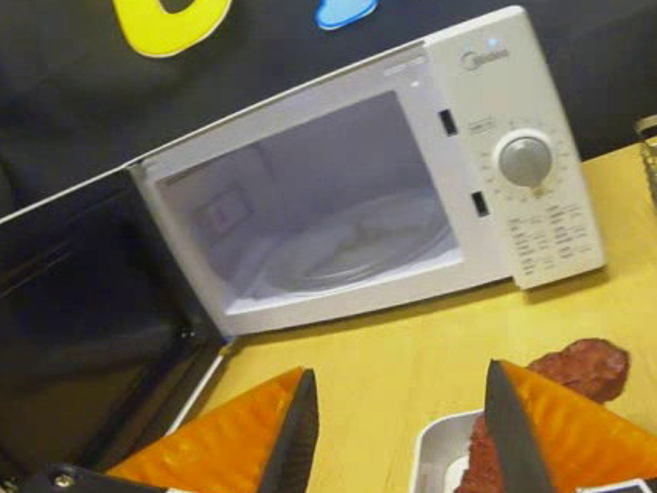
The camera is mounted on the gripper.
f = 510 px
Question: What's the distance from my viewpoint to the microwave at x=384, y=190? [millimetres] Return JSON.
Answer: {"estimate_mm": 636}

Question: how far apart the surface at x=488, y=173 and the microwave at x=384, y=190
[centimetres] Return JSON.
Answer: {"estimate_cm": 31.7}

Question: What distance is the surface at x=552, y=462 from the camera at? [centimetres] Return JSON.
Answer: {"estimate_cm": 8.8}

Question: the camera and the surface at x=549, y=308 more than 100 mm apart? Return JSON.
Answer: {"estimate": true}

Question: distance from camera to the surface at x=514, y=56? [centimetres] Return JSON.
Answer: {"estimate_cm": 27.9}

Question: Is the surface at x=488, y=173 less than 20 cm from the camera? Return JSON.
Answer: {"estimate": false}

